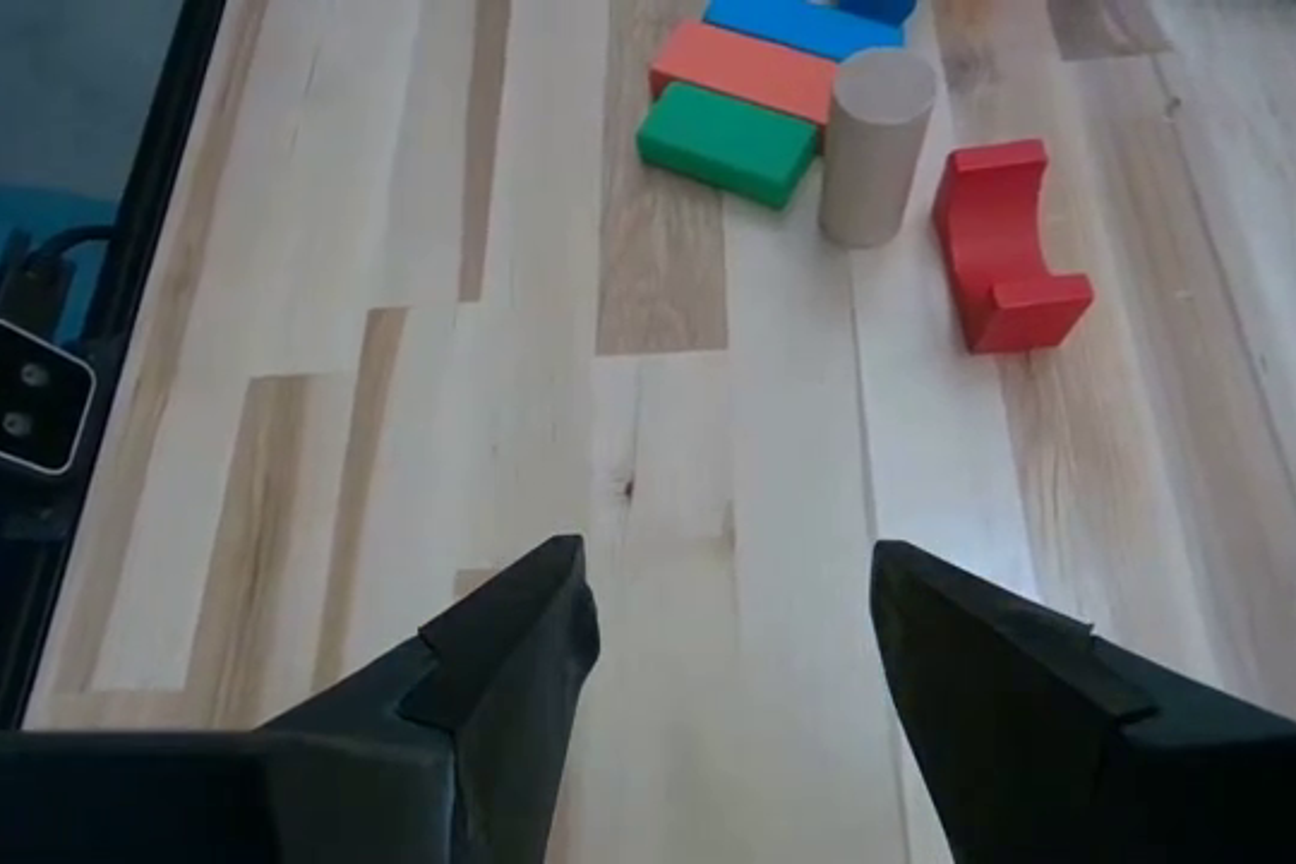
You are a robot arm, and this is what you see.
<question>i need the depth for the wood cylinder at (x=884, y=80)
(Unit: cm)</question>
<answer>22.6 centimeters</answer>
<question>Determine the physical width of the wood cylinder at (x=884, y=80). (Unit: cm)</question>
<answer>2.8 centimeters</answer>
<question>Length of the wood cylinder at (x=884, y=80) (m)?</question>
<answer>0.063 meters</answer>
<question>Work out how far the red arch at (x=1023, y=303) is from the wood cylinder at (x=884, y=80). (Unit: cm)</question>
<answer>7.7 centimeters</answer>
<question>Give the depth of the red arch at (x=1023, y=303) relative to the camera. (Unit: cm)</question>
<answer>22.8 centimeters</answer>
